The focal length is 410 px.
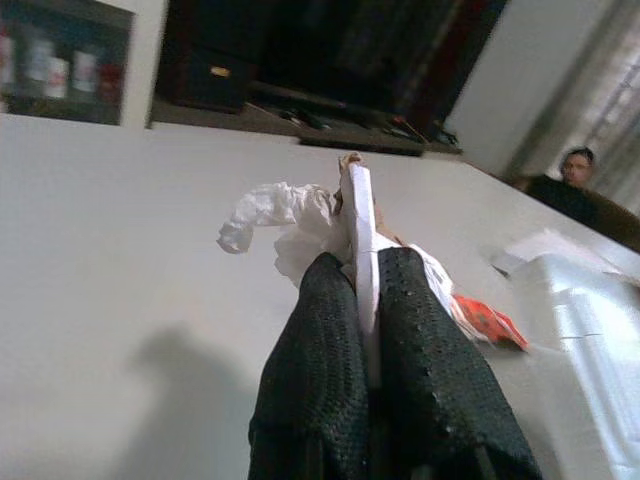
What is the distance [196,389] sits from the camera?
225 mm

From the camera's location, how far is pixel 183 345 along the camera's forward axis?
9.80 inches

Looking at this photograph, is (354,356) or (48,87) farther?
(48,87)

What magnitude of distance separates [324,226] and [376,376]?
0.050m

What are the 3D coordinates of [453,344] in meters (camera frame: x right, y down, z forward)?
(0.021, 0.016, 0.062)

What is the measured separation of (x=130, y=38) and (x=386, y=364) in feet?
3.309

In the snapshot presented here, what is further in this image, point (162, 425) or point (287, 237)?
point (162, 425)

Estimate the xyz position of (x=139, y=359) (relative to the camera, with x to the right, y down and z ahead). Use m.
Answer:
(-0.101, 0.068, 0.229)

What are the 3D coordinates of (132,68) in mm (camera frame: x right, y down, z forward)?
(-410, -375, 893)

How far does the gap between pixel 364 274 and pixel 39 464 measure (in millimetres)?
177

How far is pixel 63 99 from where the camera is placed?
880 mm

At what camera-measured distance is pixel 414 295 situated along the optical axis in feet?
0.227

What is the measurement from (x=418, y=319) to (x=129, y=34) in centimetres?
100.9

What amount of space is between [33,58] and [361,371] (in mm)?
1046

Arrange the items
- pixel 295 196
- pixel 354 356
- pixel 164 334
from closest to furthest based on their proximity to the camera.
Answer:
pixel 354 356 → pixel 295 196 → pixel 164 334

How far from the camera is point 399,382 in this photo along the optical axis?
0.199 feet

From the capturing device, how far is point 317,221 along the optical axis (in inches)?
4.35

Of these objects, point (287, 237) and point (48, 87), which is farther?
point (48, 87)

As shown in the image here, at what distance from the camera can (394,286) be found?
0.072 metres

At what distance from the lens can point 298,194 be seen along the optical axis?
0.370ft

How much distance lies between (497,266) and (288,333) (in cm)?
58.1

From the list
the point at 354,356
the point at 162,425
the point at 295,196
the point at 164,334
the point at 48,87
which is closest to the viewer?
the point at 354,356

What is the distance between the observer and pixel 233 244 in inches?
4.90
